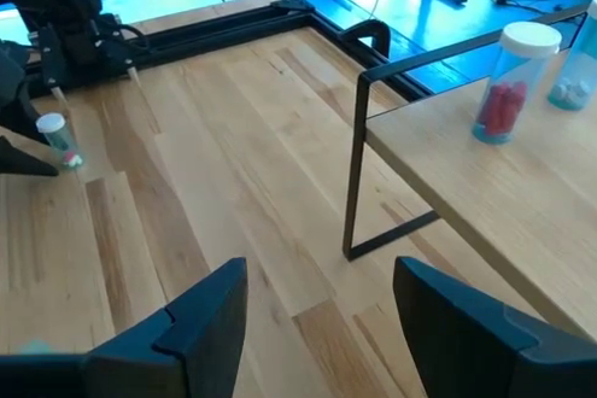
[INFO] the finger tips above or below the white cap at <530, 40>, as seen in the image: below
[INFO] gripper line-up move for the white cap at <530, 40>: right: 107 mm; up: 65 mm
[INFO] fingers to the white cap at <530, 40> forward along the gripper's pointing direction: 111 mm
